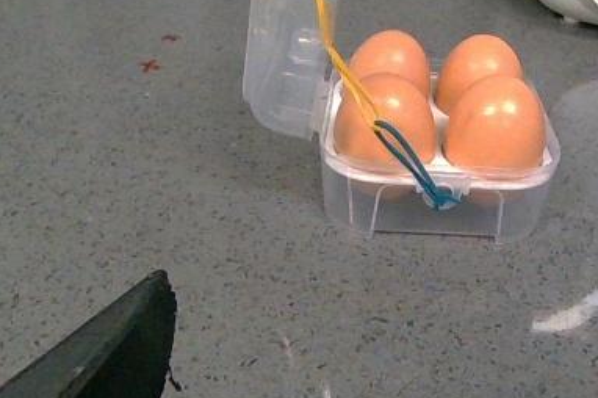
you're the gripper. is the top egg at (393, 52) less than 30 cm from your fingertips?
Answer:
Yes.
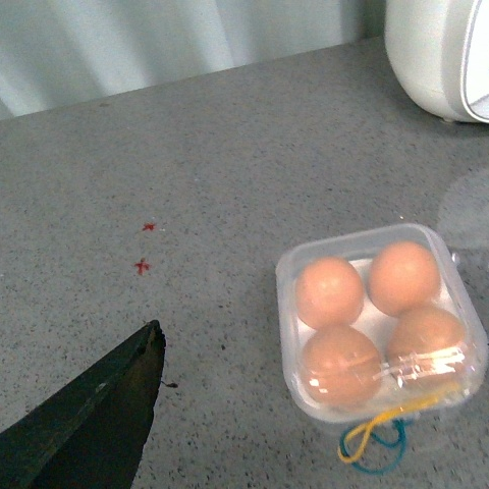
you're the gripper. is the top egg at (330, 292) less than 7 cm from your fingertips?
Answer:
No.
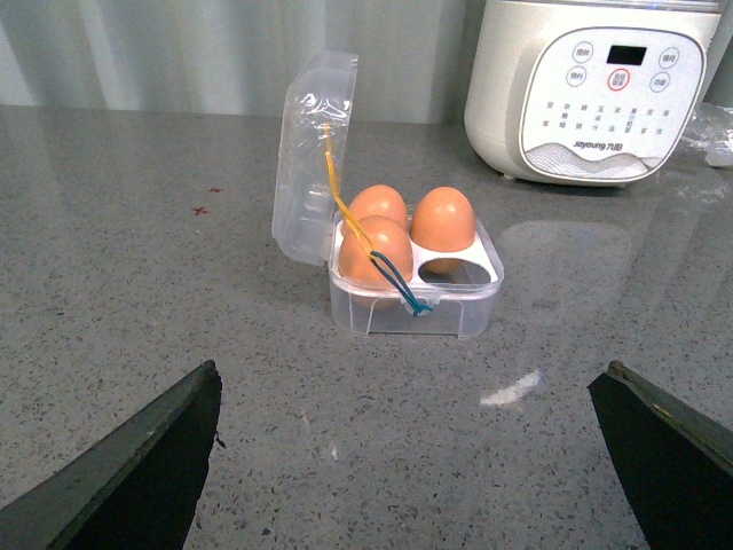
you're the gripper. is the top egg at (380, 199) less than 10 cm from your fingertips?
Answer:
No.
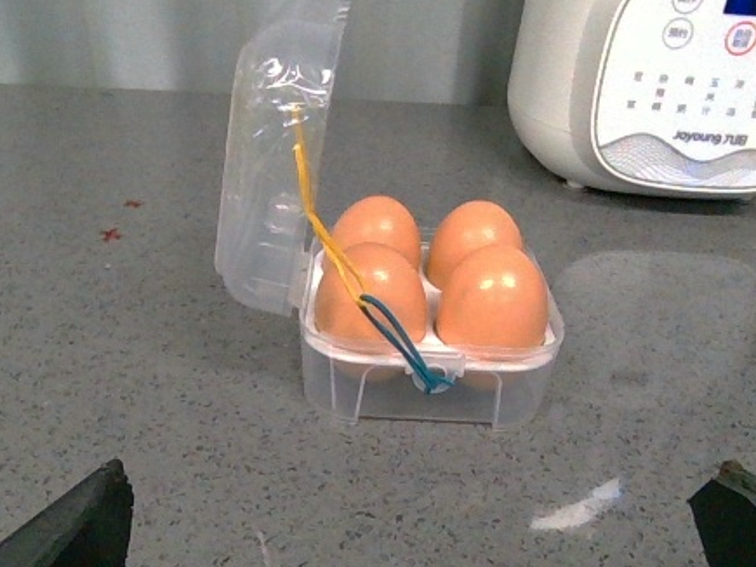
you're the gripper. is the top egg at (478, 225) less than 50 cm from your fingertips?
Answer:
Yes.
